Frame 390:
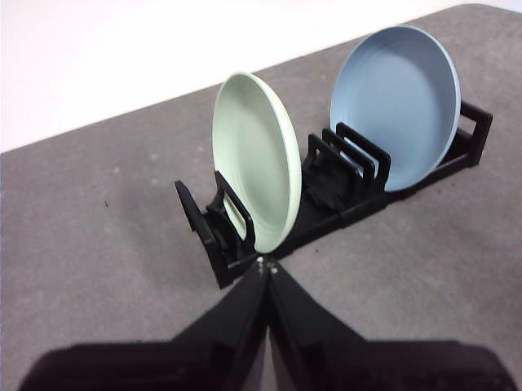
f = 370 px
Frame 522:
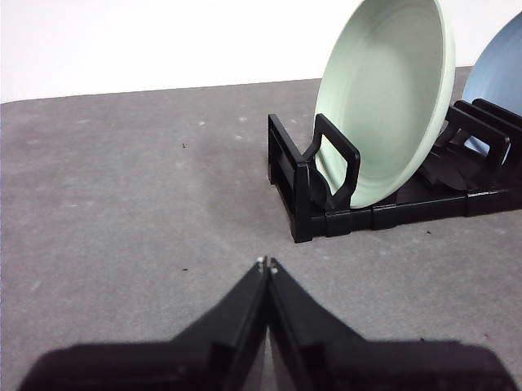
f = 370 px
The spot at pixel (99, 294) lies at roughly 28.1 cm from the camera.
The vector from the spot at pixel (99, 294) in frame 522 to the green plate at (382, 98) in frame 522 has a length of 29.7 cm.
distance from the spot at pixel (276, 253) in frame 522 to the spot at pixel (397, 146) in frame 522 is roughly 14.0 cm
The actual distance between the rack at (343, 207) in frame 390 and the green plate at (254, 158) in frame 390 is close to 12.5 cm.
